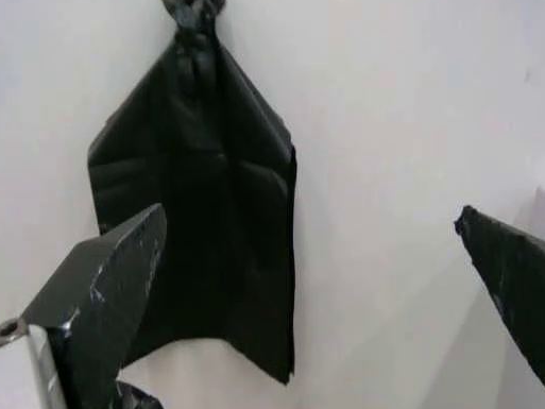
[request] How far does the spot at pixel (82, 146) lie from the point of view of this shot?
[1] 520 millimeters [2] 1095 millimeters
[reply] 1
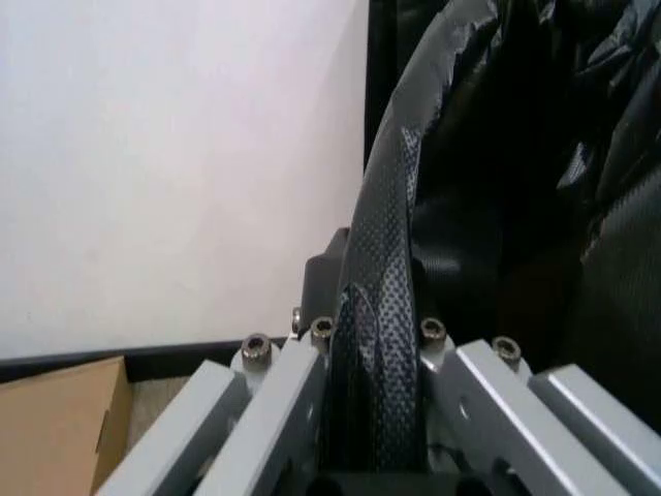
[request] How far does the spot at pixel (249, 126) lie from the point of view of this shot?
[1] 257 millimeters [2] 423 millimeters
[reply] 2
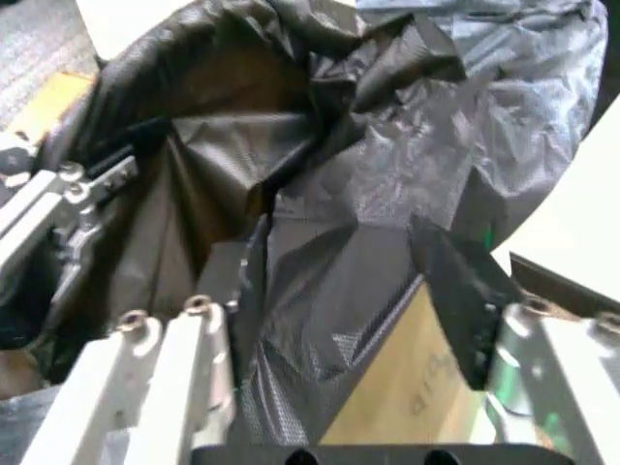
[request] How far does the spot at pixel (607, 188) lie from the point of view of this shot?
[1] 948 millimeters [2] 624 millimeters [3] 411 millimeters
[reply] 3
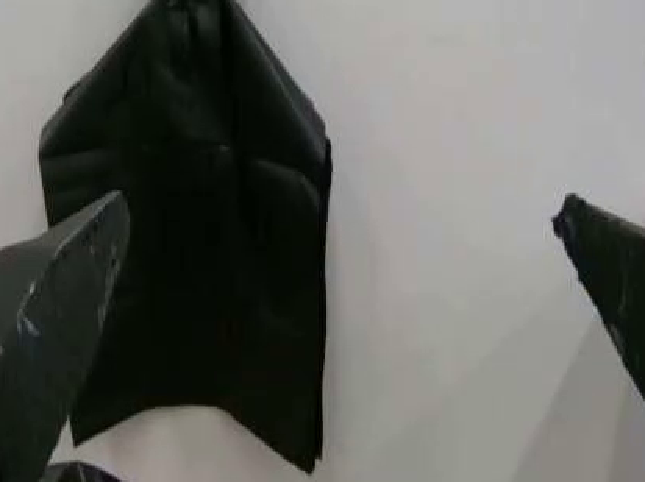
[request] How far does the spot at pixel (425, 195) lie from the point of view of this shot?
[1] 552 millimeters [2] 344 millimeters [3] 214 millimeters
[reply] 1
